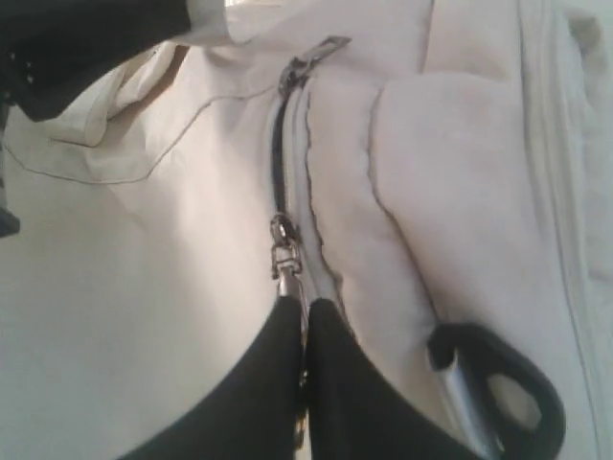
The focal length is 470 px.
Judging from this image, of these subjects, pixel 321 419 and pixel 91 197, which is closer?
pixel 321 419

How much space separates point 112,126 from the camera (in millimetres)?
351

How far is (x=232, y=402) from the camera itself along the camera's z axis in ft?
0.236

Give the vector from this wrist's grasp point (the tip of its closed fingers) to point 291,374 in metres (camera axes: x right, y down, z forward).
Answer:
(-0.002, -0.001, -0.030)

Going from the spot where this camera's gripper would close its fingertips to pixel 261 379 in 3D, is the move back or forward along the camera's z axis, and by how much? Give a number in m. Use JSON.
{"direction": "back", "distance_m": 0.041}

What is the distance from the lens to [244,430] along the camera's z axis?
2.52 inches

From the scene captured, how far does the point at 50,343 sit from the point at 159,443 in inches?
11.64

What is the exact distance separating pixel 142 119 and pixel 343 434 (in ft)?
1.074

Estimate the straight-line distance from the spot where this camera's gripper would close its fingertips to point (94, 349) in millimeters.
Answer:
241

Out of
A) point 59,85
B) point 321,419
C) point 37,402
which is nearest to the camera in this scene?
point 321,419

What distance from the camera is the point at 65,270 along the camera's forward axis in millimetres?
331

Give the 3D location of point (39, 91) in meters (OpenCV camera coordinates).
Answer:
(-0.105, -0.047, 0.189)

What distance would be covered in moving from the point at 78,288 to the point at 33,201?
7.6 centimetres

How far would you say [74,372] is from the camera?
0.992 ft

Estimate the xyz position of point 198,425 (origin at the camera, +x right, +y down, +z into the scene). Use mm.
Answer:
(-15, 30, 65)

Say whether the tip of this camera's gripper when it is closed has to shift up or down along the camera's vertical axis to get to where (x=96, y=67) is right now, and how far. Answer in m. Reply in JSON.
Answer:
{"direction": "up", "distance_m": 0.090}

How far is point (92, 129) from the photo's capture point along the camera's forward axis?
13.76 inches

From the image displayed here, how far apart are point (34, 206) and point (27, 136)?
1.99 inches

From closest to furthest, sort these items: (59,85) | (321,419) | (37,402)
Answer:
(321,419), (59,85), (37,402)

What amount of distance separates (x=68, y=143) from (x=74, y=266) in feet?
0.294

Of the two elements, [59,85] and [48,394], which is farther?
[48,394]

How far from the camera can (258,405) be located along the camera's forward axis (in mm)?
71

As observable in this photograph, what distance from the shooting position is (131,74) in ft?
1.204

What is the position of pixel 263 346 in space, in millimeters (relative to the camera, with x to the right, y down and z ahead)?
(-8, 26, 91)

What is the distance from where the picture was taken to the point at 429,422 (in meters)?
0.069

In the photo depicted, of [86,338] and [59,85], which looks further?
[86,338]
